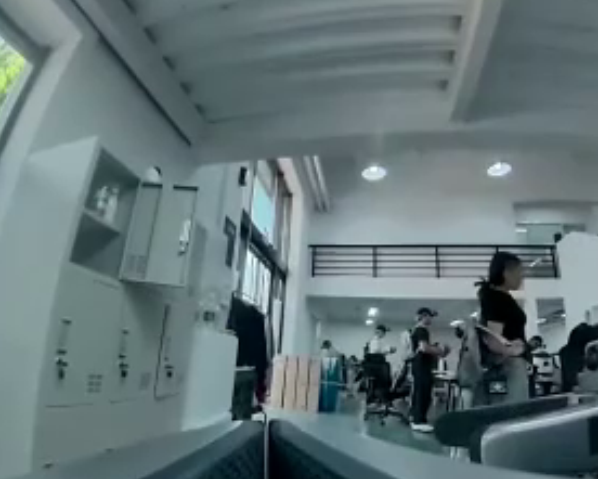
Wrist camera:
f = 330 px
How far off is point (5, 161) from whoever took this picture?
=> 1194 mm.
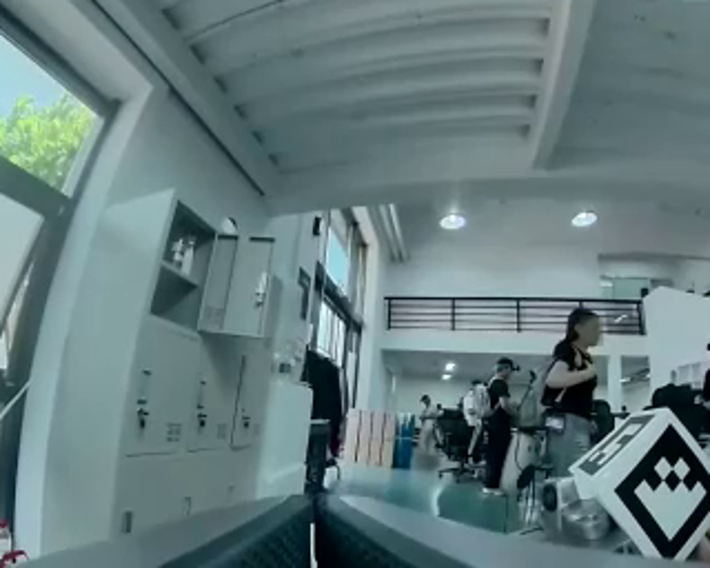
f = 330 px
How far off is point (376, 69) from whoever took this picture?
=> 1915 mm.
